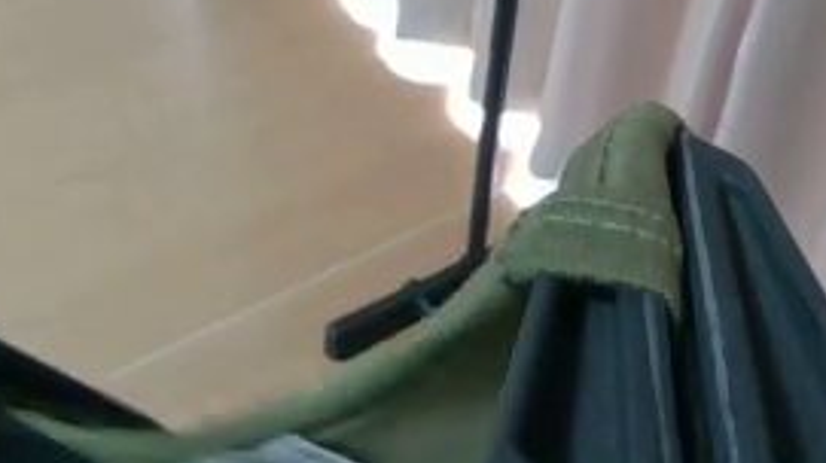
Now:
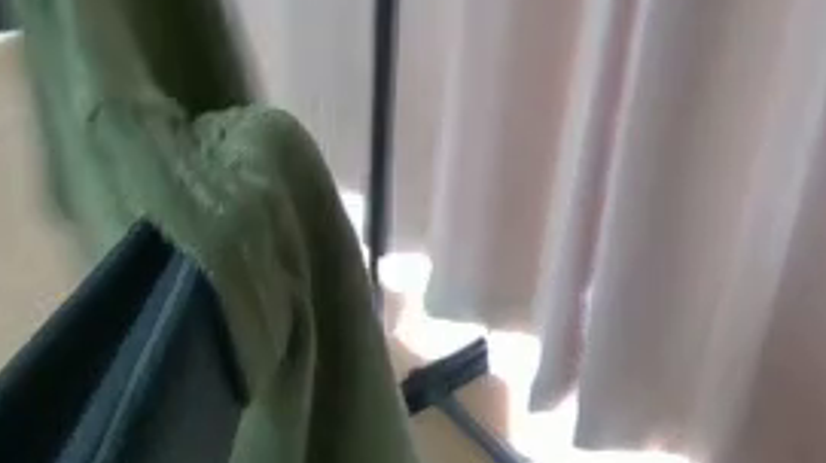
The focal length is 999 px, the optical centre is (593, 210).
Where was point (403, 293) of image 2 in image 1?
[512, 150]
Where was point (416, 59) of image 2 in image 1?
out of view
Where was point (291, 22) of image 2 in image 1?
out of view
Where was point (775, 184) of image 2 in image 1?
out of view
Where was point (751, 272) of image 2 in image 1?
out of view
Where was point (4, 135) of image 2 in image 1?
out of view
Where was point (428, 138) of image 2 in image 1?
out of view
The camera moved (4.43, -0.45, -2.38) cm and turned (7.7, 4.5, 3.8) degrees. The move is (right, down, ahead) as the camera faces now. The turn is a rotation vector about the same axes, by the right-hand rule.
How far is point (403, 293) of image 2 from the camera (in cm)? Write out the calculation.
Same point in image 1: (512, 150)
Lens distortion: small
Corrected for the turn = (512, 150) rotated by (-7.7, -4.5, -3.8) degrees = (433, 293)
Disparity in x = 433 - 403 = 30 px
Pixels from centre = 433 - 593 = -160 px
Depth = (focal length * move right - pixels from centre * move ahead) / disparity = (999 * 4.43 - (-160) * (-2.38)) / 30 = (4425.57 - 380.8) / 30 = 4044.77 / 30 = 134.8 cm
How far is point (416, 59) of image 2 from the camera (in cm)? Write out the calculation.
Same point in image 1: out of view, so can't triangulate
Depth ≈ 110.9 cm
